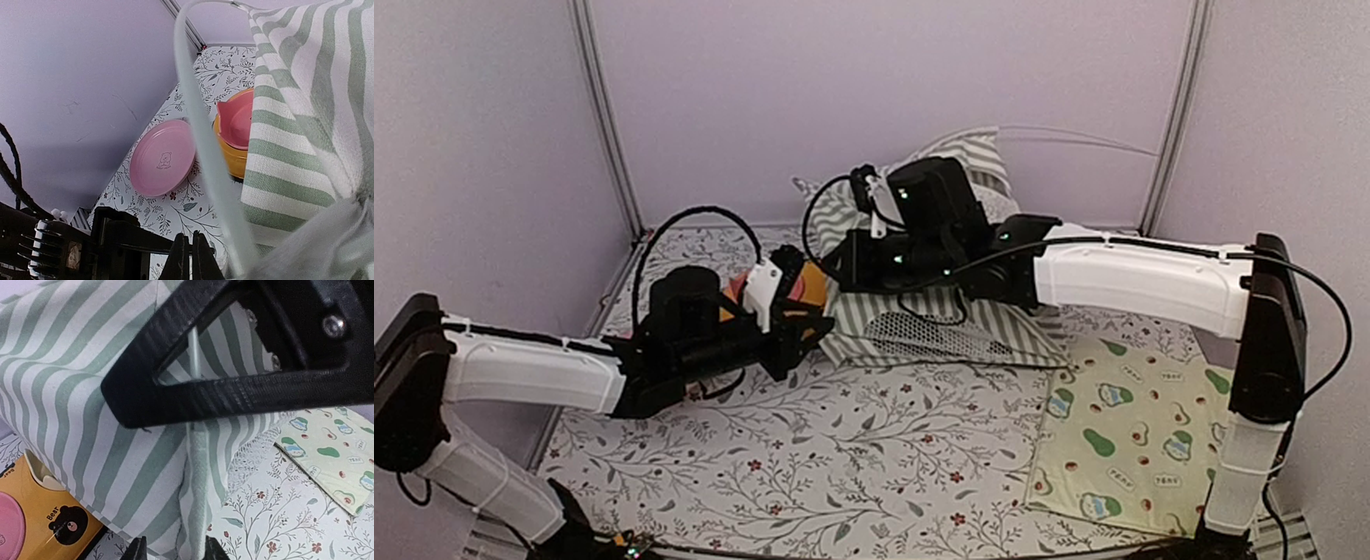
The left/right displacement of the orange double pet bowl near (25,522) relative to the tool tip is 18.4 centimeters left.
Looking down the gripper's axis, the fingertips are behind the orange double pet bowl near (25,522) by 8.8 centimeters.
